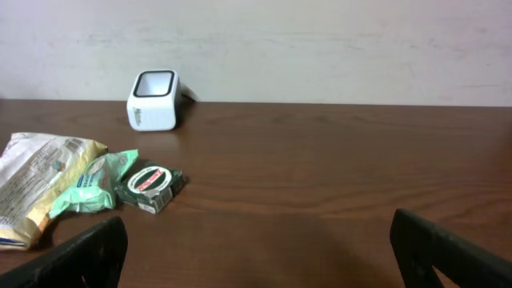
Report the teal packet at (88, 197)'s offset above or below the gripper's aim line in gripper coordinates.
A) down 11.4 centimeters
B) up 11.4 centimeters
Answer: A)
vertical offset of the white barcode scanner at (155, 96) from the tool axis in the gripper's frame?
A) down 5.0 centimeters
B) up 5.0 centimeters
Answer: A)
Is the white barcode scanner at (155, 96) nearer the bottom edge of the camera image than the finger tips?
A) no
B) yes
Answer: A)
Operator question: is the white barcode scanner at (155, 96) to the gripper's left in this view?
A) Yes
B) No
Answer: A)
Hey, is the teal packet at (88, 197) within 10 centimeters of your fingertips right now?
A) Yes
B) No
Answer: B)
